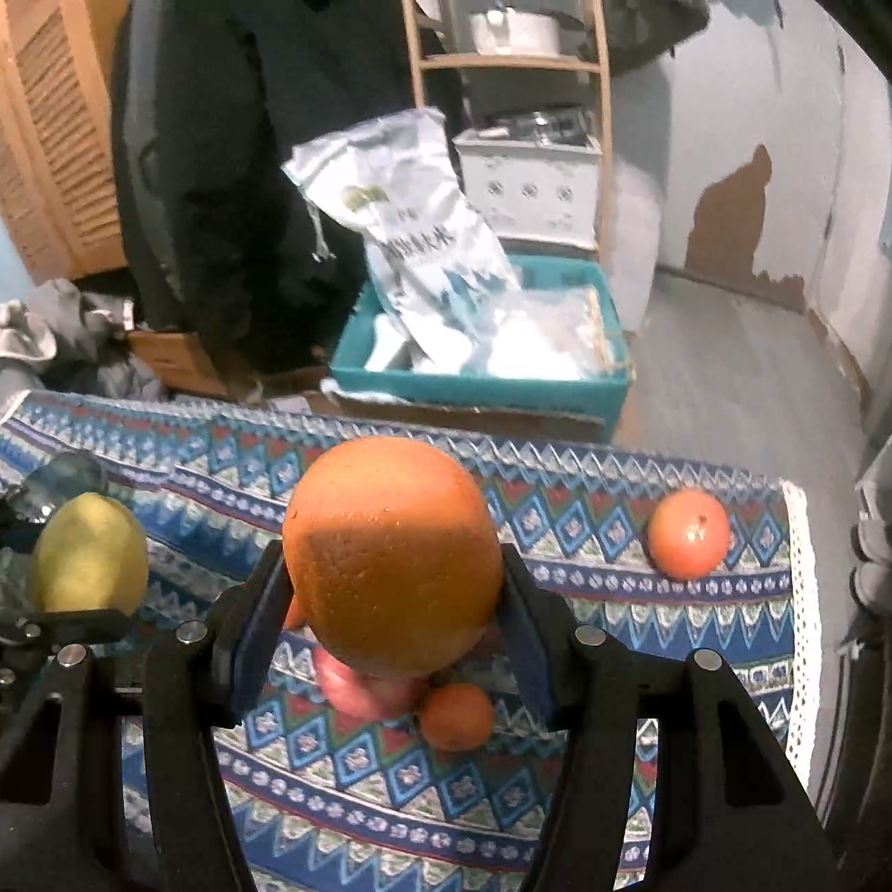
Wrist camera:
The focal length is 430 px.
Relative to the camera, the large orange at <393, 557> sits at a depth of 8.5 cm.
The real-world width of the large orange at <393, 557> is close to 4.8 cm.
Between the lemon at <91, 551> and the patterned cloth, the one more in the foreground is the lemon.
